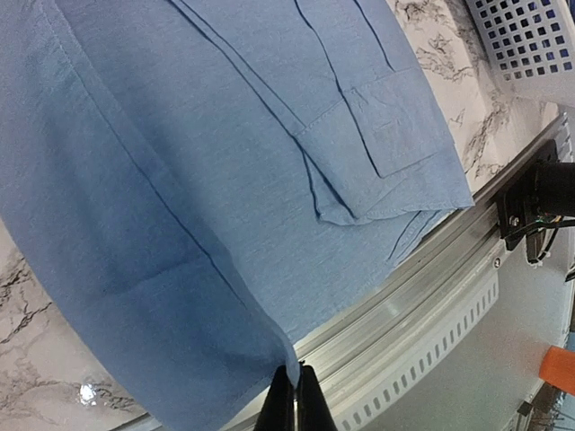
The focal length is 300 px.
Depth comparison of the surface at (x=231, y=198) and the rail seen at (x=422, y=297): the farther is the rail seen at (x=422, y=297).
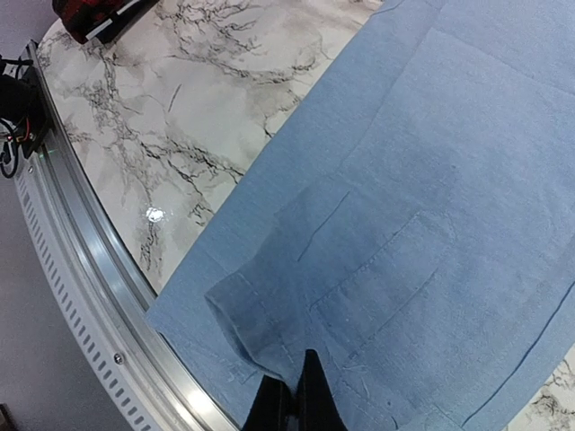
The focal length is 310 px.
Depth comparison of the surface at (x=400, y=285) and the metal rail seen at (x=90, y=296): the farther is the metal rail seen at (x=90, y=296).
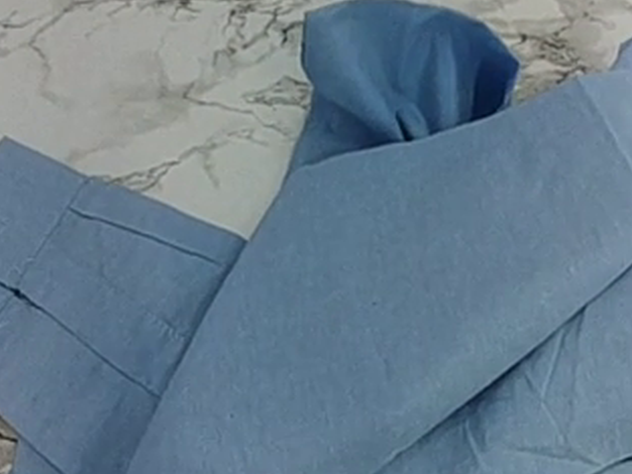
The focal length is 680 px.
Depth comparison of the surface at (x=425, y=41) and the surface at (x=566, y=329): the farther is the surface at (x=425, y=41).
